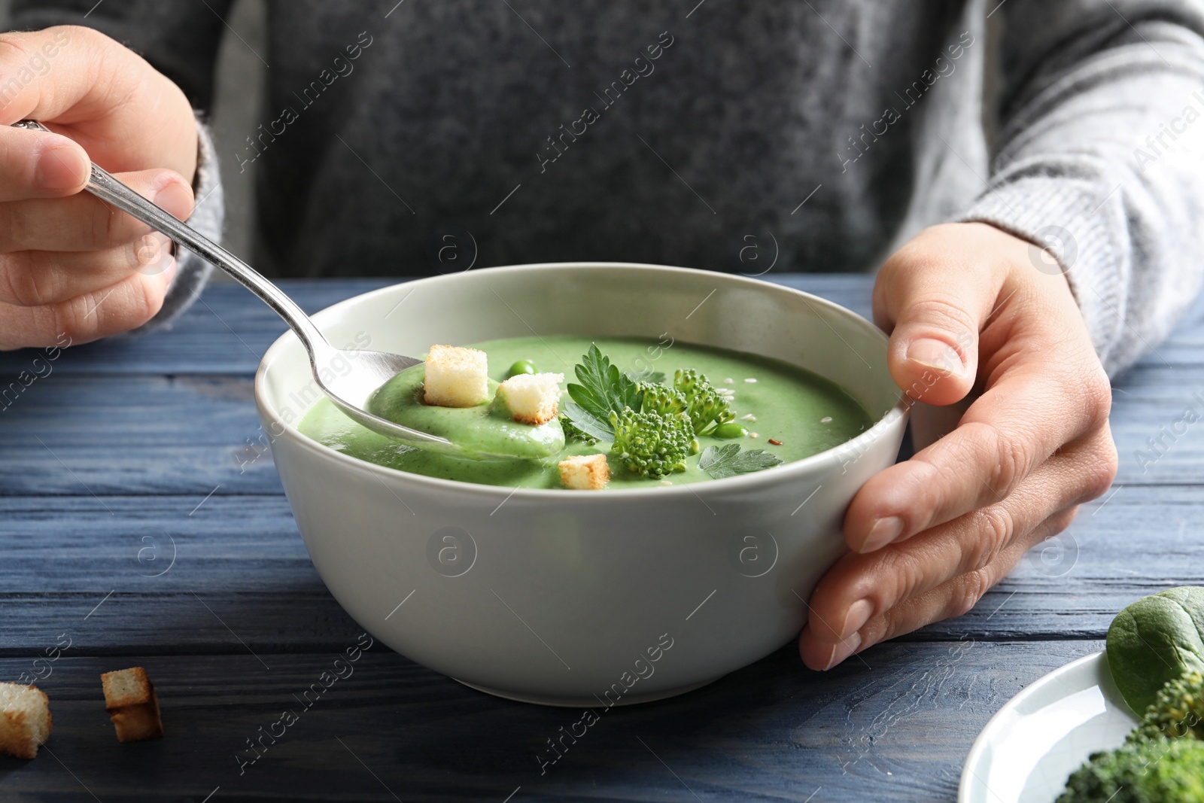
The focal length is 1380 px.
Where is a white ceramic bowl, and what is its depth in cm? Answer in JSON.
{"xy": [583, 547], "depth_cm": 31.0}
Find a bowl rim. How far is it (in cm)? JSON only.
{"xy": [557, 493], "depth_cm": 30.4}
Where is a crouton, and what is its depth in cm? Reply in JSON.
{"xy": [132, 704], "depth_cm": 33.0}
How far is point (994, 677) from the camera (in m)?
0.362
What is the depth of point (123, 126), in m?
0.475
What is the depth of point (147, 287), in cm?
48.6
